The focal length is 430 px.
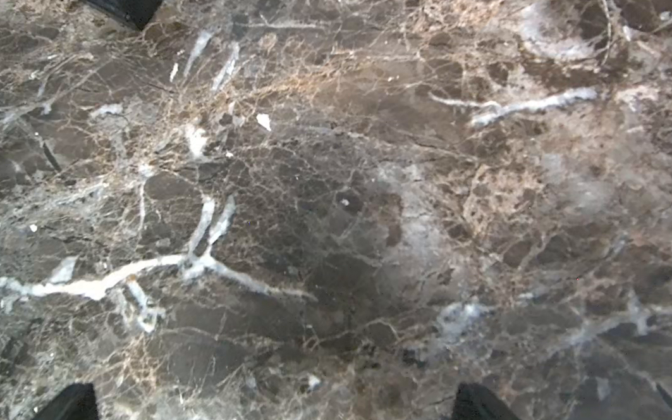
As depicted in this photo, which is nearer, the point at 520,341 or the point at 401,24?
the point at 520,341

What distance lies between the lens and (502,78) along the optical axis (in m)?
0.18

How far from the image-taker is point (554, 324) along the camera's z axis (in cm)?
16.7

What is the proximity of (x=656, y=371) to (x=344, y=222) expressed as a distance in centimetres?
11.0

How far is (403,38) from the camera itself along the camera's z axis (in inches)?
7.34

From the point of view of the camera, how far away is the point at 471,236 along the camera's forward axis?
17.2 cm

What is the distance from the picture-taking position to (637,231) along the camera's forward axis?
172 millimetres

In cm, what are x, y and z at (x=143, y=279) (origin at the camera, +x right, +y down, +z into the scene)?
(-7.9, 2.6, 16.8)

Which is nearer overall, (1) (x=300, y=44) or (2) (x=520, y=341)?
(2) (x=520, y=341)

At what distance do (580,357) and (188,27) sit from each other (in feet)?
0.65

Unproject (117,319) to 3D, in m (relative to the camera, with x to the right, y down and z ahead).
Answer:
(-0.088, 0.041, 0.165)

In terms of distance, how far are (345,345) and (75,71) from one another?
0.17 meters

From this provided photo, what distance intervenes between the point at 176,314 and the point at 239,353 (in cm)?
2.9

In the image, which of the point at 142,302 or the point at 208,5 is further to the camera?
the point at 208,5

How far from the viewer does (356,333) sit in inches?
6.52

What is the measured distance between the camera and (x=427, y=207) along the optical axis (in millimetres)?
174

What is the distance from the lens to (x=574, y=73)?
0.18 m

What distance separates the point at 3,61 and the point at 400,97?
0.639ft

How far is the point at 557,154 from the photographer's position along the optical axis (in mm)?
177

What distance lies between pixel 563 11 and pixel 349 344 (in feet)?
0.51

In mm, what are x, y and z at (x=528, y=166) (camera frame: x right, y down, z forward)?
(72, -17, 176)
